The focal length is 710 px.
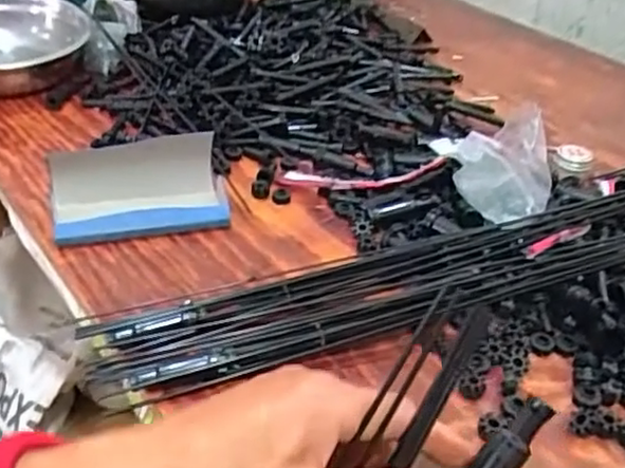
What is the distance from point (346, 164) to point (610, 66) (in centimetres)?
59.5

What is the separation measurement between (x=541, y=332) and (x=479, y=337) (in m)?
0.060

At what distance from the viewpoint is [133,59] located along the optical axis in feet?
3.035

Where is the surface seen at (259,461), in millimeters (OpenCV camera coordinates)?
(-20, 86, 266)

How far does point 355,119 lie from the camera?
0.840 meters

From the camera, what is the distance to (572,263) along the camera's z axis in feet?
2.025

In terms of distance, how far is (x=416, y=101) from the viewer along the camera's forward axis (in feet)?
2.960

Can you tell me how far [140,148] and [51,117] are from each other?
8.75 inches

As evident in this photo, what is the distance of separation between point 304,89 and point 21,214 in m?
0.373

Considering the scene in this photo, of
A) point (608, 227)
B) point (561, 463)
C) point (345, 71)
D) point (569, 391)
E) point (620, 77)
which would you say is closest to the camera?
point (561, 463)

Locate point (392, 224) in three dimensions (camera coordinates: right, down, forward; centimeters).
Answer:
(7.6, -0.9, 67.4)

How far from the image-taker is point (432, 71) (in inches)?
39.99

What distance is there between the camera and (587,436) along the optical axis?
500 millimetres

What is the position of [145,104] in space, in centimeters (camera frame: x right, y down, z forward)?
(-20.5, -15.9, 85.6)

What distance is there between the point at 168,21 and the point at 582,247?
0.654m

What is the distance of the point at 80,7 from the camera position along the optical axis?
98.6 centimetres

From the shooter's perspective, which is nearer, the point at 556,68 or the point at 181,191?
the point at 181,191

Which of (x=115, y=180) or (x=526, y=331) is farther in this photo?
(x=115, y=180)

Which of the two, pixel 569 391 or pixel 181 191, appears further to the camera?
pixel 181 191

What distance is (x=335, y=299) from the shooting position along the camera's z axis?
0.572 metres

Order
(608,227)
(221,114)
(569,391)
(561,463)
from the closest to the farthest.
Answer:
(561,463), (569,391), (608,227), (221,114)

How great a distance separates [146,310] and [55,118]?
1.258ft

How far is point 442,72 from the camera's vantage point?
3.312 ft
